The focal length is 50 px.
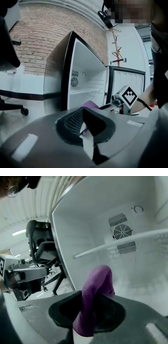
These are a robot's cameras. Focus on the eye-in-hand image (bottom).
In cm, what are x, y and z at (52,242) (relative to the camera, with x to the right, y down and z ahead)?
(-23.1, -12.9, 36.8)

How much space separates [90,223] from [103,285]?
1.101 ft

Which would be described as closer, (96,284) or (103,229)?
(96,284)

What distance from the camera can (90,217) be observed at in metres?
0.27

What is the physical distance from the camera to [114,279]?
281mm

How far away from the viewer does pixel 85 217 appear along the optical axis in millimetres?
267

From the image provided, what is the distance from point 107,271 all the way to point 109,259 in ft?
0.69

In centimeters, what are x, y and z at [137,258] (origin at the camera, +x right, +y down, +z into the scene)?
(24.7, -1.3, 19.1)

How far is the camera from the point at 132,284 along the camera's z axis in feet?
0.71

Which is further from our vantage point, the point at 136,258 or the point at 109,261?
the point at 109,261

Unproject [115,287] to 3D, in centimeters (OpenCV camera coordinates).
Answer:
(18.5, 16.3, 26.8)

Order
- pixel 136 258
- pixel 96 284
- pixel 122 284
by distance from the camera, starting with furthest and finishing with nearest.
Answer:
pixel 122 284 → pixel 136 258 → pixel 96 284

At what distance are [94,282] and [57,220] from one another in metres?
0.25

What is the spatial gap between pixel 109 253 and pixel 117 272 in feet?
0.38

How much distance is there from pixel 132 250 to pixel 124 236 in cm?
7.4

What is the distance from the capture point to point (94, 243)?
0.32 metres

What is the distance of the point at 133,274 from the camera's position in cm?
21.3

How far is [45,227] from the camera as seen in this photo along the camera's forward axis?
2.607 ft

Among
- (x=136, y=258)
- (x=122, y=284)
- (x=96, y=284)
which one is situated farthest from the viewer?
(x=122, y=284)

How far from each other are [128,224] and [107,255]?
0.19 meters

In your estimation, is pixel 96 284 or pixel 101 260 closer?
pixel 96 284

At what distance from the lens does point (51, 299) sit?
0.190 ft

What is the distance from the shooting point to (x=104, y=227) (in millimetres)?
252
